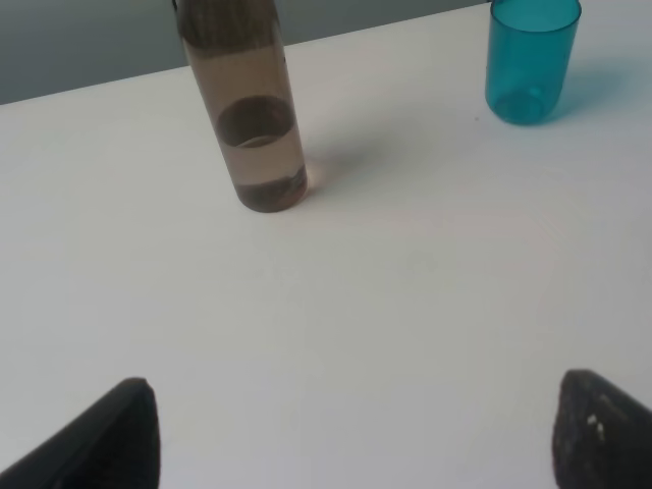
Does pixel (237,390) fall at a range of less than 25 centimeters from the camera? No.
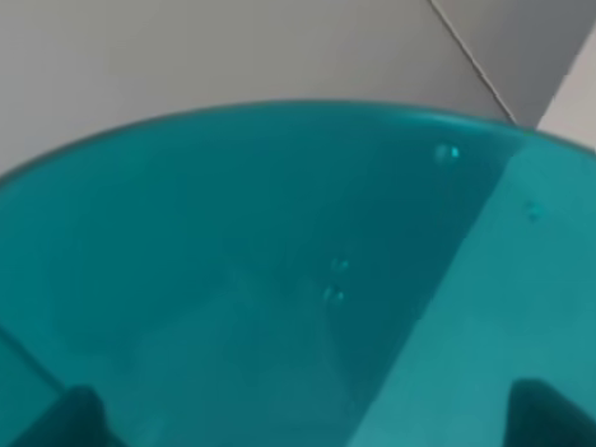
Does pixel (271,61) fall at a range of less than 30 centimeters from the camera? No.
